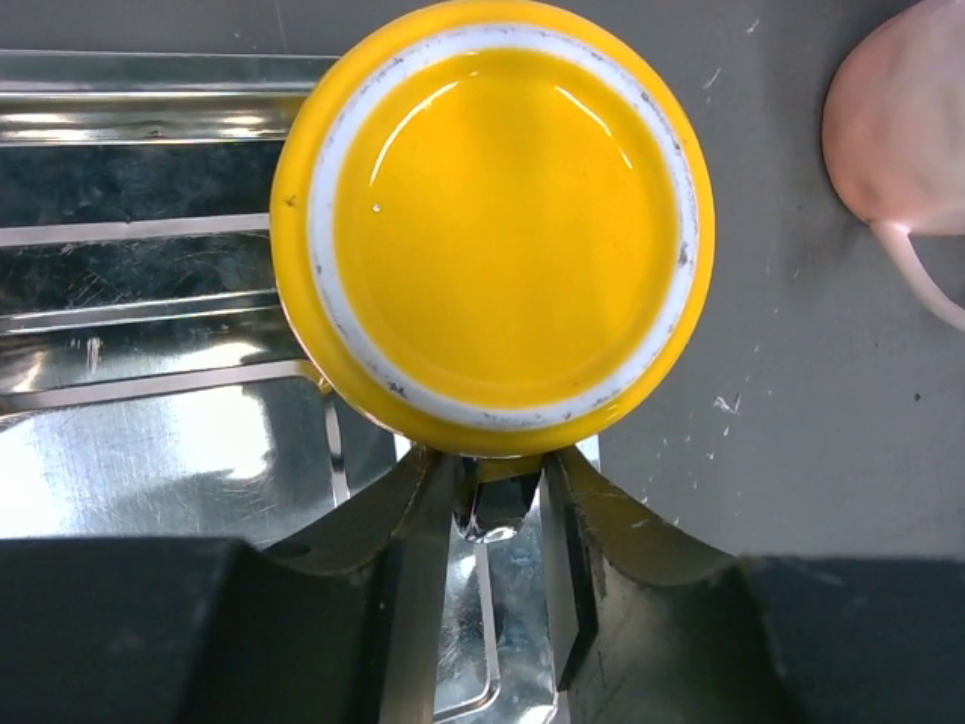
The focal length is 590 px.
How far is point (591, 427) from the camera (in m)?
0.110
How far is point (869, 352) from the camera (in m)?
0.252
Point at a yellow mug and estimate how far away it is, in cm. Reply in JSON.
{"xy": [493, 202], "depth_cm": 10.5}
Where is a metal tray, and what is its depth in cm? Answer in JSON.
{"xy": [166, 408], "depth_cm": 17.0}
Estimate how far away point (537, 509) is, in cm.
20.9
